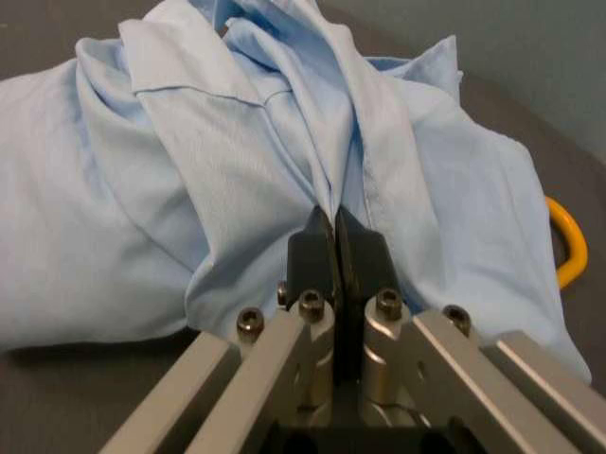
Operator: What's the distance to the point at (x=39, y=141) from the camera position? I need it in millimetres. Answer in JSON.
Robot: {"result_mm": 167}
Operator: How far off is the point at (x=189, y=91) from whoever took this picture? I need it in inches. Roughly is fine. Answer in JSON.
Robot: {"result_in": 6}
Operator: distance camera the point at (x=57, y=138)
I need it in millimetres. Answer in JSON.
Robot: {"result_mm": 168}
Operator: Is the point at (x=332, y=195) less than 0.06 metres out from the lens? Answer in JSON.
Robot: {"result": false}
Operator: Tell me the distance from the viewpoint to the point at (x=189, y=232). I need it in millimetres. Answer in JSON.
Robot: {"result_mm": 159}
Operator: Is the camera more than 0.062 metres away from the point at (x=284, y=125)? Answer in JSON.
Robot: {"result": true}
